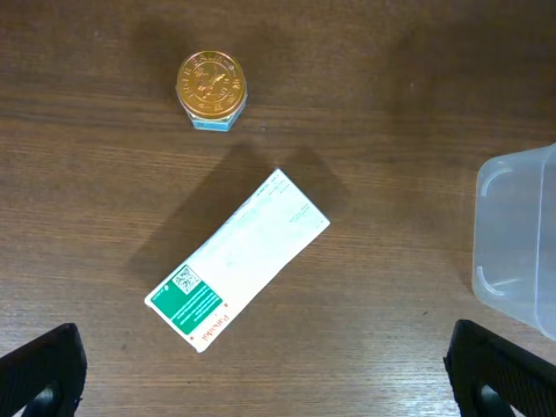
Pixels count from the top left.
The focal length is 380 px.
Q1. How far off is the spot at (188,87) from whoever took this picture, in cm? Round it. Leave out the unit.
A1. 22

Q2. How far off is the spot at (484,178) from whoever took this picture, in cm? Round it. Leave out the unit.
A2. 29

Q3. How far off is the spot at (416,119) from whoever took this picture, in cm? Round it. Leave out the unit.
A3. 29

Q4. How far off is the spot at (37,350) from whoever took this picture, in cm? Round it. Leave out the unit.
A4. 8

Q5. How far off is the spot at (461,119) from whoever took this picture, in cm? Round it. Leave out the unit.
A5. 29

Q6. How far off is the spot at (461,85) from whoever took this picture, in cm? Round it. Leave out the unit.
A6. 29

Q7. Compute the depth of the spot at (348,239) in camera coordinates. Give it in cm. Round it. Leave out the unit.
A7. 28

